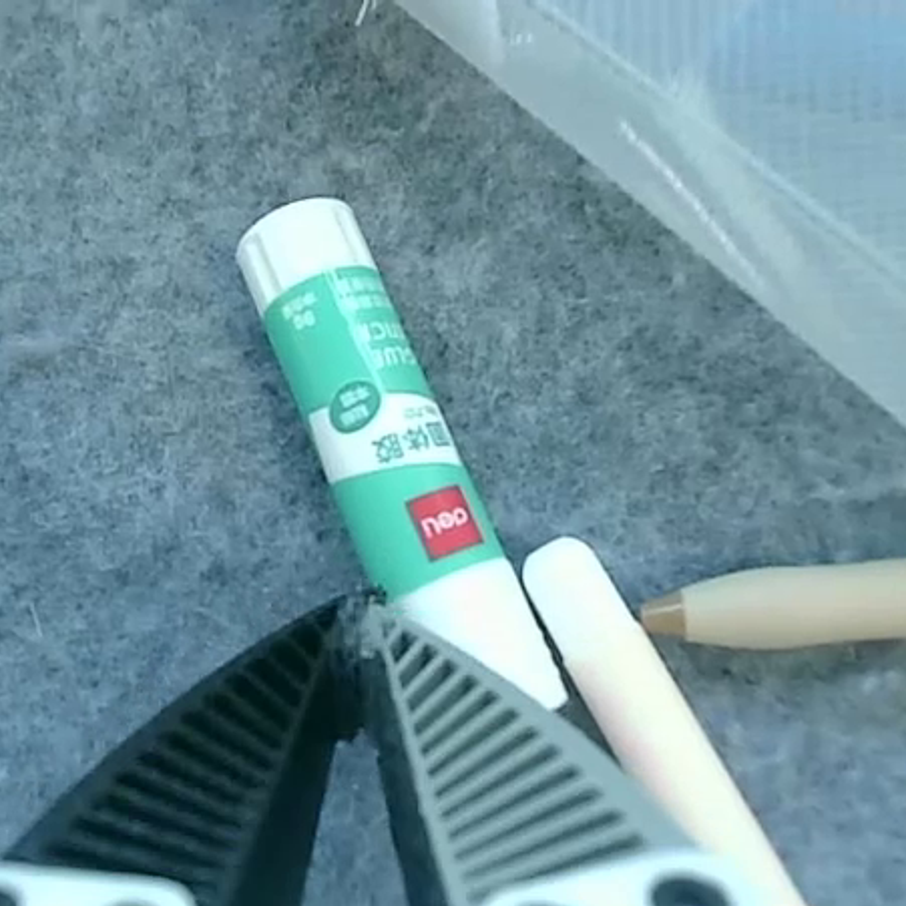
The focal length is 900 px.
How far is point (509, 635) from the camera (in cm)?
11.9
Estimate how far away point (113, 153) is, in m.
0.159
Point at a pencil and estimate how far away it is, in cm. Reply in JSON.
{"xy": [848, 595], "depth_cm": 11.8}
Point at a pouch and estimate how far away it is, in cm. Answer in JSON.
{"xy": [790, 183], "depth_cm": 13.1}
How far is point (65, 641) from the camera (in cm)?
15.0
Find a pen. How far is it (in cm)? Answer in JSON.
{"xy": [647, 722], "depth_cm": 11.8}
